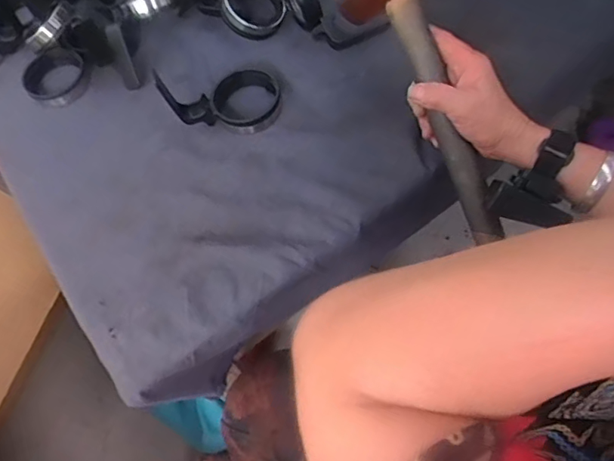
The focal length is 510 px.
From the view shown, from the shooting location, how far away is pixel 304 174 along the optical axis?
49.7cm

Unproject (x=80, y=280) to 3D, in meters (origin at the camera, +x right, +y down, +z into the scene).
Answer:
(-0.212, 0.046, 0.475)

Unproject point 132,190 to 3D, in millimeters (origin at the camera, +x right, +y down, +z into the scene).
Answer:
(-175, -40, 510)

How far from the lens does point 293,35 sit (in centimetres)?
58.0

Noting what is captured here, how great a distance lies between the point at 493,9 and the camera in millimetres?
553

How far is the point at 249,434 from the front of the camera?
472 millimetres

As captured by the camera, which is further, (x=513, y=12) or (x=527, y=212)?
(x=513, y=12)

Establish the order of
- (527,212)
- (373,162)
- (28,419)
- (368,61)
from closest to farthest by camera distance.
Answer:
(527,212) → (373,162) → (368,61) → (28,419)

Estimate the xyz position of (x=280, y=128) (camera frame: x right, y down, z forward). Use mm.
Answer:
(-27, -105, 520)

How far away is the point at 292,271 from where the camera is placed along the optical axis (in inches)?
18.03

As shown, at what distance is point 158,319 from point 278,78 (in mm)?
279

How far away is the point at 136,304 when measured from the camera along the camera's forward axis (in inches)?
18.04

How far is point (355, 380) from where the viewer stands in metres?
0.203

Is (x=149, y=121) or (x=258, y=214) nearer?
(x=258, y=214)

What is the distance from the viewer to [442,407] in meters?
0.195

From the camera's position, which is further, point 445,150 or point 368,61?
point 368,61

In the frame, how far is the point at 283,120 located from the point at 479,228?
0.730ft

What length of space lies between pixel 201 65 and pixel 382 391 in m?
0.479

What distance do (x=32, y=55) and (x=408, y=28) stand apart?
0.438m

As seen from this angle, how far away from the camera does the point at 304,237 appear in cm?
46.7

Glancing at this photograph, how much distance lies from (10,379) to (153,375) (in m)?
0.433

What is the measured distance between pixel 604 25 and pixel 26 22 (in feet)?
2.177

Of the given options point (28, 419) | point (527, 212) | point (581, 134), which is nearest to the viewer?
point (527, 212)
